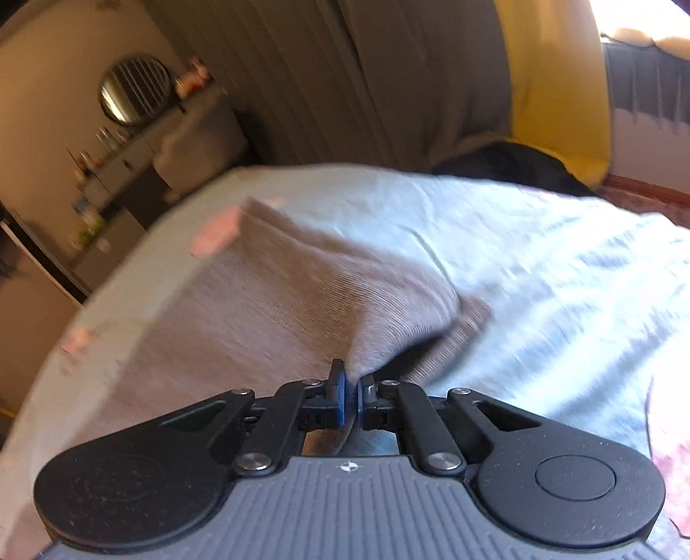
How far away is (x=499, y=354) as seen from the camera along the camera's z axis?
0.469ft

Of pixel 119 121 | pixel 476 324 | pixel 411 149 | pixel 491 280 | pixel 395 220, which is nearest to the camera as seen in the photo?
pixel 476 324

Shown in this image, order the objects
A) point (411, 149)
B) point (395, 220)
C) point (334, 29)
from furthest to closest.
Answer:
1. point (411, 149)
2. point (334, 29)
3. point (395, 220)

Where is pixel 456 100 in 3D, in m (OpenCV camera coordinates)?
(0.294, -0.531, 0.736)

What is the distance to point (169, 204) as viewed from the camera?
1.353m

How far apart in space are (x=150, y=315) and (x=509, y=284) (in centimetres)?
39.1

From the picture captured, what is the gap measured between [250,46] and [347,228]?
1231 millimetres

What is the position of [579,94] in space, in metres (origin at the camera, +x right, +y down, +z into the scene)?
(0.555, -0.481, 0.513)

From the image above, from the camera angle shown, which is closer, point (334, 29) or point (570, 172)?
point (570, 172)

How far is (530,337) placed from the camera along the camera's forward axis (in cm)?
14.2

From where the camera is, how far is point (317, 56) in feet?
2.830

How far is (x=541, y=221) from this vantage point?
7.84 inches

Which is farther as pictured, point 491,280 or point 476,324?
point 491,280

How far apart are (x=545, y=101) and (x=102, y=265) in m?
1.794

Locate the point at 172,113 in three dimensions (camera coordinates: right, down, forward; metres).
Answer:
(-0.879, -0.888, 1.232)

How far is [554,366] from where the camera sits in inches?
5.06

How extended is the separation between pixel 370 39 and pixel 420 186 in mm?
751

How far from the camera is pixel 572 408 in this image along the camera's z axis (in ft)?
0.371

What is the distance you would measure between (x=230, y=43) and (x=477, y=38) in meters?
1.047

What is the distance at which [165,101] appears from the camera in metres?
1.409

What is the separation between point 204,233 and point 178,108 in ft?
4.366

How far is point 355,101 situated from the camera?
3.072ft
